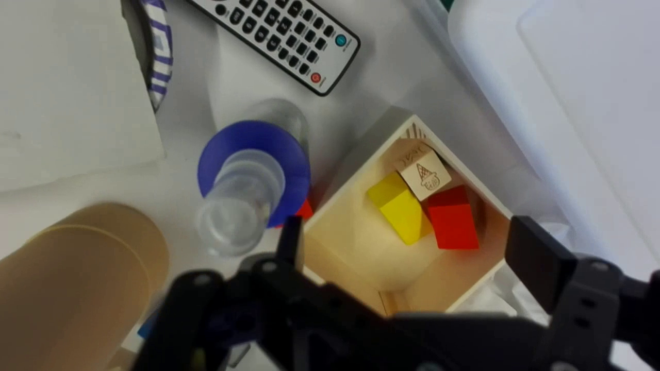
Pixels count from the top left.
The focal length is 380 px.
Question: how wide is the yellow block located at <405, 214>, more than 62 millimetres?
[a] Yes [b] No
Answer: b

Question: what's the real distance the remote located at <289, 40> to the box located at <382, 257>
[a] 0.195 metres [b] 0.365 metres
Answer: a

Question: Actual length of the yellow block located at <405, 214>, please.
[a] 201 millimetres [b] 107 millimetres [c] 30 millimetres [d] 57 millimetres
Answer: d

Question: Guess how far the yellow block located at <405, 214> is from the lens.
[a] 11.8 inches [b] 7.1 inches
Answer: a

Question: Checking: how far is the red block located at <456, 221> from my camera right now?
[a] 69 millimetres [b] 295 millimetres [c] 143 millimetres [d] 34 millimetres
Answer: b

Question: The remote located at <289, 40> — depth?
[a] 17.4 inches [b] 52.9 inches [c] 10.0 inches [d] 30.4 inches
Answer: c

